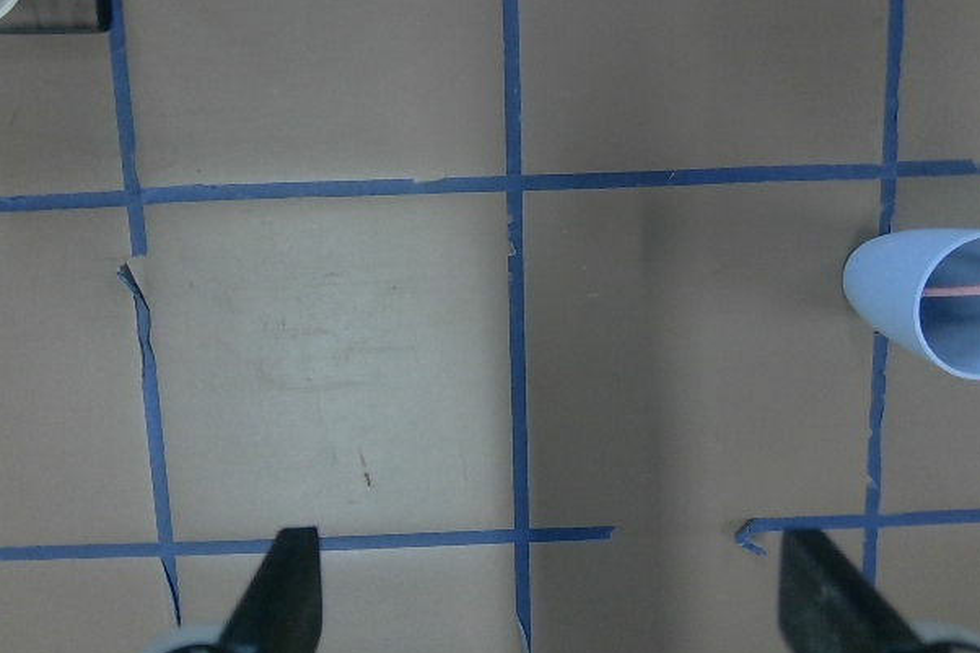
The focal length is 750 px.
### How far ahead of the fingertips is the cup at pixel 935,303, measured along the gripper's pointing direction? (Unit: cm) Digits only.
32

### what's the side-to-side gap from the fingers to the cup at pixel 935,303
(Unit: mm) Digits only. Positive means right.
268

